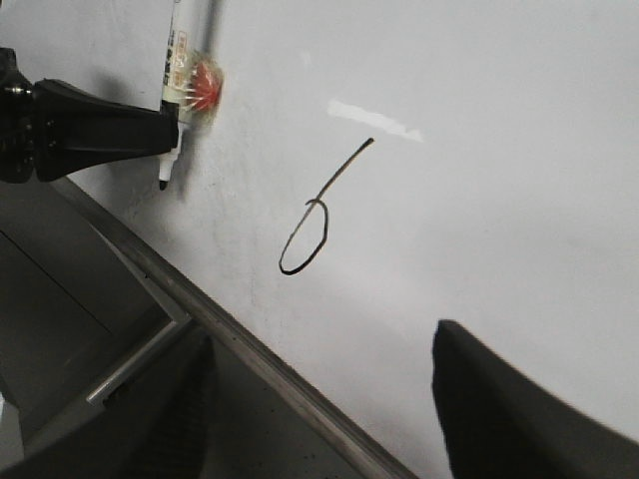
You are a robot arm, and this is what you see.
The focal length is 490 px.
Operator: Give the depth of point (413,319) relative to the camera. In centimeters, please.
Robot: About 22.4 centimeters.
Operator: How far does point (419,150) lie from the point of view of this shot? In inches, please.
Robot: About 8.5 inches.
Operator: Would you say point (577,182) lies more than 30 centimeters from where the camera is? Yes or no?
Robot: No.
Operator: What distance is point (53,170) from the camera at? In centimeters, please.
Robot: About 28.4 centimeters.
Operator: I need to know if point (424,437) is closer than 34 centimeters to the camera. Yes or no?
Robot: Yes.
